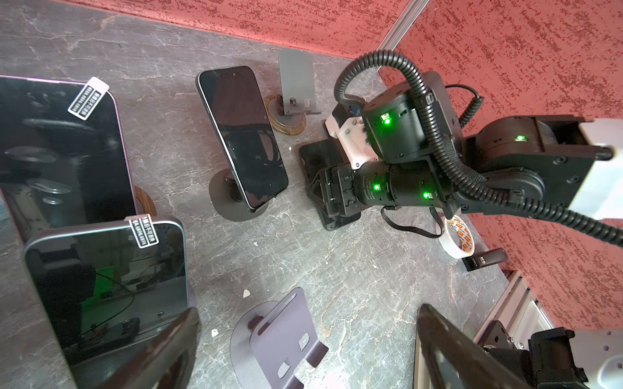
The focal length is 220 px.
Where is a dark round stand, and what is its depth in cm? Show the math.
Pixel: (226, 202)
Edge pixels: (210, 180), (255, 217)
Apparent span = √((255 − 210)² + (217 − 180)²) = 58 px
Real span ≈ 8.1 cm
Depth = focal length × real span / apparent span = 220 × 8.1 / 58 = 30.7 cm
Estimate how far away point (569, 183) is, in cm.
15.7
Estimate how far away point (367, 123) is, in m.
0.221
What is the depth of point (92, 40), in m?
0.326
